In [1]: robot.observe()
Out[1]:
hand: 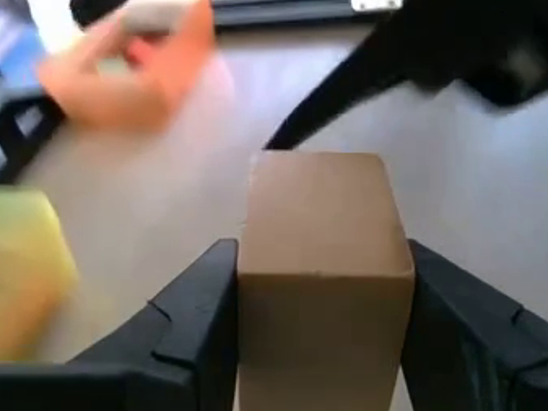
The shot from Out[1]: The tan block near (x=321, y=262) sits 89 mm from the camera.
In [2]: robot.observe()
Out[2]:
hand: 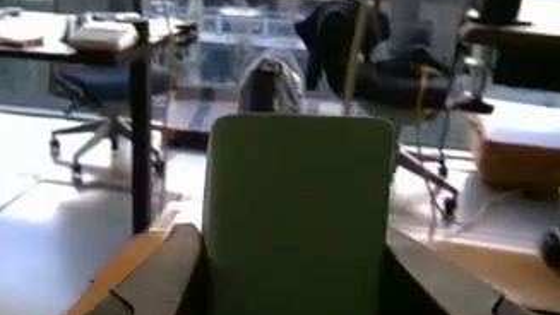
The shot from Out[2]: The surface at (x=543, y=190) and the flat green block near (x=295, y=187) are 2975 mm apart.
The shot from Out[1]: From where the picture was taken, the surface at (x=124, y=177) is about 446 mm away.
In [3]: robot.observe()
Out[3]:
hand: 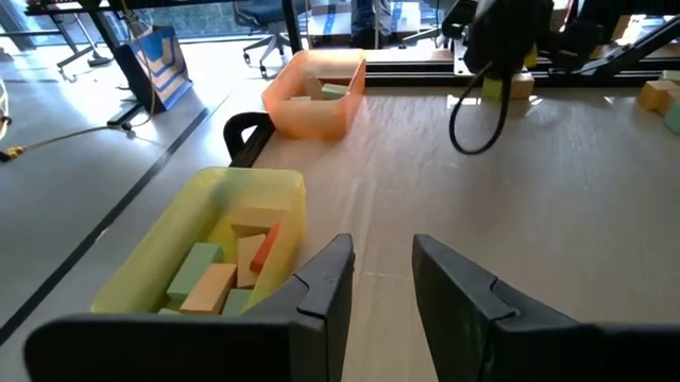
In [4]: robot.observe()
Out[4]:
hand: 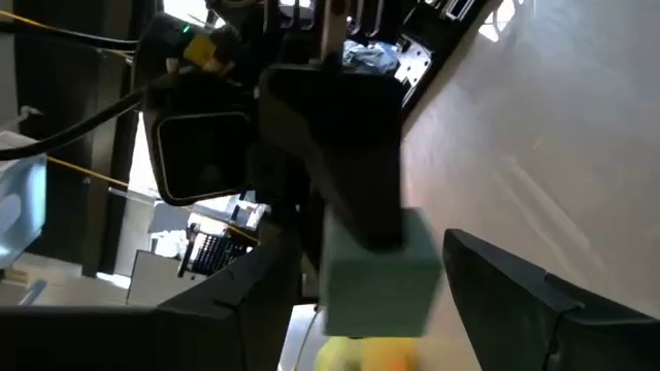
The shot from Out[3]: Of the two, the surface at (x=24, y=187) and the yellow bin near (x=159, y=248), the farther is the surface at (x=24, y=187).
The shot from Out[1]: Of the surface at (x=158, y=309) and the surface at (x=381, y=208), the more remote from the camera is the surface at (x=381, y=208).
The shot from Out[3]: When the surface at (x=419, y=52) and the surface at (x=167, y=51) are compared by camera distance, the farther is the surface at (x=167, y=51).
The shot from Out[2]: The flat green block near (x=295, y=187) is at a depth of 94 mm.
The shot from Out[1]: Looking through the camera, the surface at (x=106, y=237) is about 400 mm away.
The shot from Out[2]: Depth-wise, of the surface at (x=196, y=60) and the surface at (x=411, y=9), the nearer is the surface at (x=411, y=9).
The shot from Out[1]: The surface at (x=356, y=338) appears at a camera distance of 93 mm.
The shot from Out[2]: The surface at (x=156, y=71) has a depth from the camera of 1964 mm.
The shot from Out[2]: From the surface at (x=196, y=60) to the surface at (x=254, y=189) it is 3087 mm.
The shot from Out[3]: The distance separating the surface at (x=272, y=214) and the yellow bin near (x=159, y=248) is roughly 115 mm.
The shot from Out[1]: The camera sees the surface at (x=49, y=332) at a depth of 347 mm.
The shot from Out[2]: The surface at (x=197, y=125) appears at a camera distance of 3043 mm.
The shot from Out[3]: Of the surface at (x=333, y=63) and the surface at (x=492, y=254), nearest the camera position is the surface at (x=492, y=254).
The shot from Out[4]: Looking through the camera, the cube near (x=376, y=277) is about 87 mm away.
